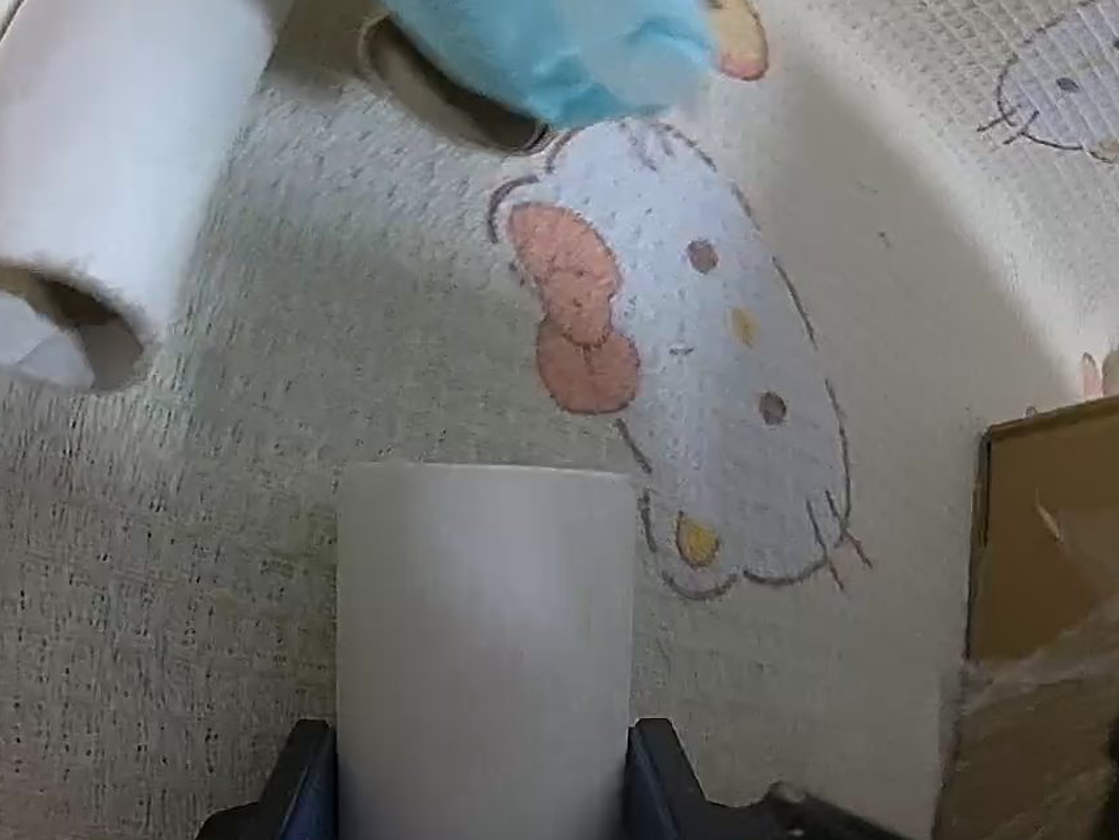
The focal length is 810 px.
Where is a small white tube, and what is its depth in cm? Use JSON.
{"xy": [484, 589], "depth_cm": 9.8}
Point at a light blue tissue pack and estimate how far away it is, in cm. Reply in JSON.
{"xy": [535, 3], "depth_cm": 7.9}
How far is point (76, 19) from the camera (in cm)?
7.7
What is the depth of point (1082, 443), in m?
0.212
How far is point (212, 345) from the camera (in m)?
0.120
